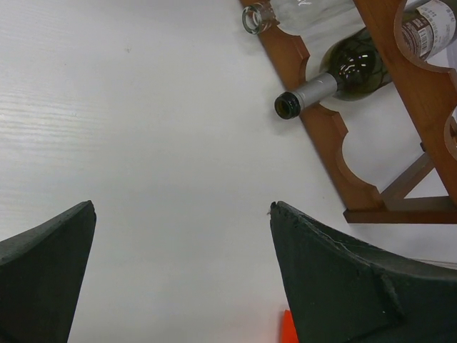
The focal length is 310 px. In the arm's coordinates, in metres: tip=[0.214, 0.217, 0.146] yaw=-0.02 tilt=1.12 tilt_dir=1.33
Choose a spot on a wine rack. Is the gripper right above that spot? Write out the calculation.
Wine rack: pixel (429, 86)
Where the gripper would land: (119, 217)
Gap right in the image ≈ 0.220 m
Gap up in the image ≈ 0.103 m
Image right, in the arm's axes = (cos(yaw), sin(yaw)) = (cos(-0.02), sin(-0.02)) = (1.000, -0.020)
Image up, in the arm's axes = (-sin(yaw), cos(yaw)) = (0.020, 1.000)
Move = gap right × image right + gap up × image up = 0.220 × (1.000, -0.020) + 0.103 × (0.020, 1.000) = (0.222, 0.099) m
New position = tip + move = (0.214, 0.217) + (0.222, 0.099) = (0.436, 0.316) m
Length of the move = √(0.222² + 0.099²) = 0.243 m
Lined up (within 0.02 m)? 0.243 ≥ 0.02, so no
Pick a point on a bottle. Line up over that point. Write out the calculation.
Bottle: pixel (355, 75)
Where the gripper would land: (119, 217)
Gap right in the image ≈ 0.246 m
Gap up in the image ≈ 0.158 m
Image right, in the arm's axes = (cos(yaw), sin(yaw)) = (cos(-0.02), sin(-0.02)) = (1.000, -0.020)
Image up, in the arm's axes = (-sin(yaw), cos(yaw)) = (0.020, 1.000)
Move = gap right × image right + gap up × image up = 0.246 × (1.000, -0.020) + 0.158 × (0.020, 1.000) = (0.249, 0.153) m
New position = tip + move = (0.214, 0.217) + (0.249, 0.153) = (0.463, 0.370) m
Length of the move = √(0.249² + 0.153²) = 0.292 m
Lined up before the move (within 0.02 m)? 0.292 ≥ 0.02, so no
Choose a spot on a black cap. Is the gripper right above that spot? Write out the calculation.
Black cap: pixel (288, 108)
Where the gripper would land: (119, 217)
Gap right in the image ≈ 0.168 m
Gap up in the image ≈ 0.114 m
Image right, in the arm's axes = (cos(yaw), sin(yaw)) = (cos(-0.02), sin(-0.02)) = (1.000, -0.020)
Image up, in the arm's axes = (-sin(yaw), cos(yaw)) = (0.020, 1.000)
Move = gap right × image right + gap up × image up = 0.168 × (1.000, -0.020) + 0.114 × (0.020, 1.000) = (0.170, 0.111) m
New position = tip + move = (0.214, 0.217) + (0.170, 0.111) = (0.384, 0.328) m
Length of the move = √(0.170² + 0.111²) = 0.203 m
Lined up (within 0.02 m)? 0.203 ≥ 0.02, so no
